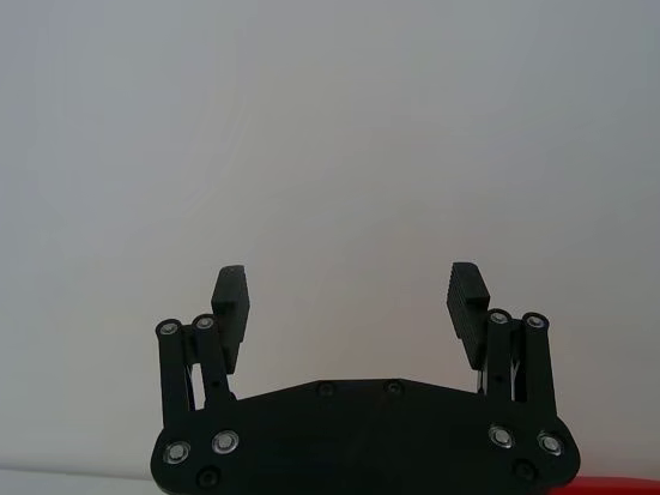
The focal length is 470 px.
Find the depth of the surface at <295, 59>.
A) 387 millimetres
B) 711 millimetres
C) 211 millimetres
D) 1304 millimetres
A
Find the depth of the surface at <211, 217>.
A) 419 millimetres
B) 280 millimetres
A
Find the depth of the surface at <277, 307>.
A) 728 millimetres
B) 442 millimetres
B
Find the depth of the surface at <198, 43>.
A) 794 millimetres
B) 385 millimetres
B
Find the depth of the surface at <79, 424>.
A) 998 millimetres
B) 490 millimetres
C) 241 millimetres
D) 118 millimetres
B
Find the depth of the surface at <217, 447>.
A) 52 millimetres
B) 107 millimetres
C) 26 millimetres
B
